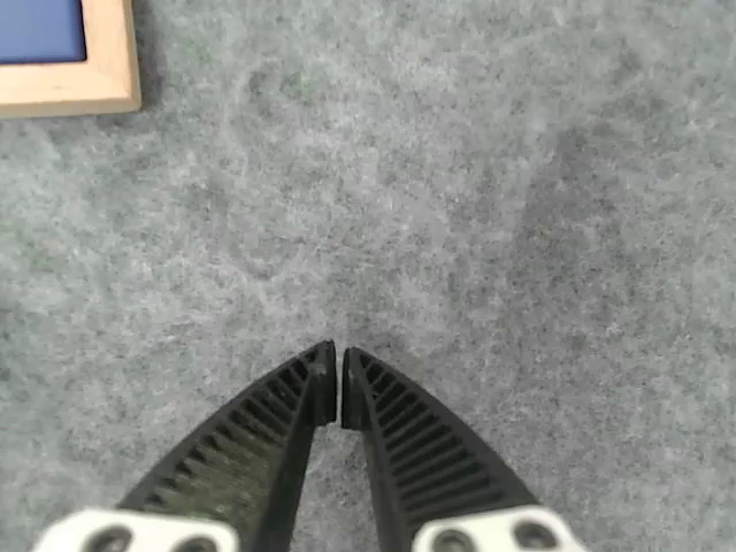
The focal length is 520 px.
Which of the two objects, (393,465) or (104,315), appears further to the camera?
(104,315)

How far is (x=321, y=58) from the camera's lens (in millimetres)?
145

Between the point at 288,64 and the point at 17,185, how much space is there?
75 mm

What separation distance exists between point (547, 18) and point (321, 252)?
0.319 feet

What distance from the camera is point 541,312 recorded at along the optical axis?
14.7 centimetres

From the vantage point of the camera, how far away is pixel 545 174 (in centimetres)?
15.1

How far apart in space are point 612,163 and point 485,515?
0.117 meters

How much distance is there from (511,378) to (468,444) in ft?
0.183

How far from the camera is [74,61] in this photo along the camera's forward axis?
4.90 inches

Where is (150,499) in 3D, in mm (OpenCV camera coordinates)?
(-32, 35, 80)

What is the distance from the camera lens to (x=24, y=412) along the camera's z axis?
4.92 inches

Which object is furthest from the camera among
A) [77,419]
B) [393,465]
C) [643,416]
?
[643,416]

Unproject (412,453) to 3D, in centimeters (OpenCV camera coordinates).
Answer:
(0.9, 3.3, 9.3)

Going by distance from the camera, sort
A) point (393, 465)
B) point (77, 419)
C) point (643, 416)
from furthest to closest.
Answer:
1. point (643, 416)
2. point (77, 419)
3. point (393, 465)

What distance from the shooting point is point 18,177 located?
130mm

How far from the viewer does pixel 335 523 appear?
13.2cm

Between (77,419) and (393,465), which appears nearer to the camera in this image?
(393,465)

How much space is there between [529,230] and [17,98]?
13.4 cm

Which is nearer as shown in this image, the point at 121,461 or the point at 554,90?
the point at 121,461

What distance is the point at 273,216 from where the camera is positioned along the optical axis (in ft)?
0.454

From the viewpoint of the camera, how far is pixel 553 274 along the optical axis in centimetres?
14.9

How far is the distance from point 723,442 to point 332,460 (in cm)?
11.4

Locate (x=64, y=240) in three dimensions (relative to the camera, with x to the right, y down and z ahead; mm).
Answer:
(-73, -7, 130)
